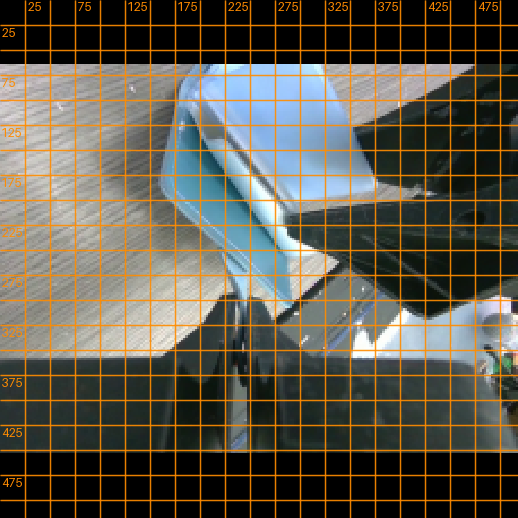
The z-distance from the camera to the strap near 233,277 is 149 millimeters.
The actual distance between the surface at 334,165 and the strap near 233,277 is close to 80 millimeters.
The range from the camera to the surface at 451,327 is 533 millimeters.
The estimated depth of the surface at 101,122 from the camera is 155 millimeters.
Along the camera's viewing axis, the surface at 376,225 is 143 millimeters out.
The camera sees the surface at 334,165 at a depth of 179 millimeters.
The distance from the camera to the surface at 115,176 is 164 millimeters.
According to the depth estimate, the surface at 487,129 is 161 millimeters from the camera.
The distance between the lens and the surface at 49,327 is 157 millimeters.
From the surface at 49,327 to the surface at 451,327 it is 543 millimeters.
